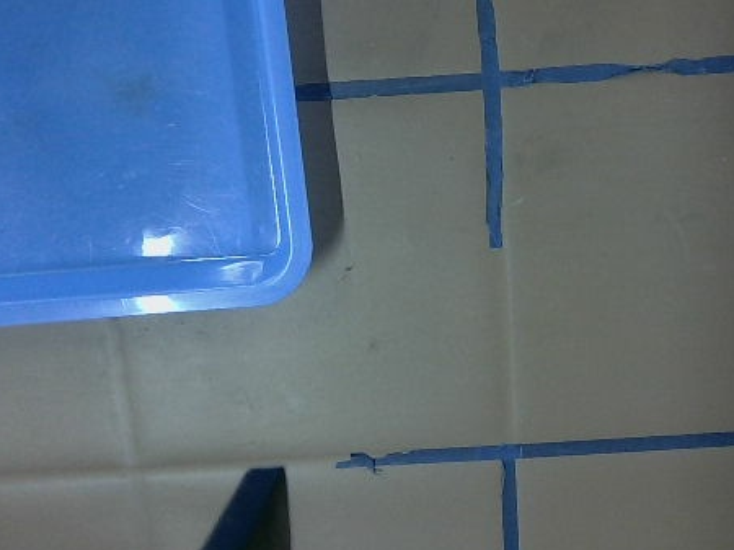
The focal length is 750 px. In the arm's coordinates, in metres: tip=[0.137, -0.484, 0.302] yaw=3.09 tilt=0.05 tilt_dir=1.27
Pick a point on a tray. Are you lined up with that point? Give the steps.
Tray: pixel (129, 93)
Spot straight below the gripper: (485, 232)
Error right in the picture ~ -0.211 m
Error up in the picture ~ 0.087 m
Picture right, in the arm's axes = (cos(yaw), sin(yaw)) = (cos(3.09), sin(3.09)) = (-0.999, 0.052)
Picture up, in the arm's axes = (-sin(yaw), cos(yaw)) = (-0.052, -0.999)
Move = error right * picture right + error up * picture up = -0.211 * (-0.999, 0.052) + 0.087 * (-0.052, -0.999) = (0.206, -0.098) m
Goal = tip + move = (0.137, -0.484) + (0.206, -0.098) = (0.343, -0.582) m
Length of the move = sqrt(0.206**2 + (-0.098)**2) = 0.228 m
Lined up (within 0.02 m)? 0.228 >= 0.02, so no
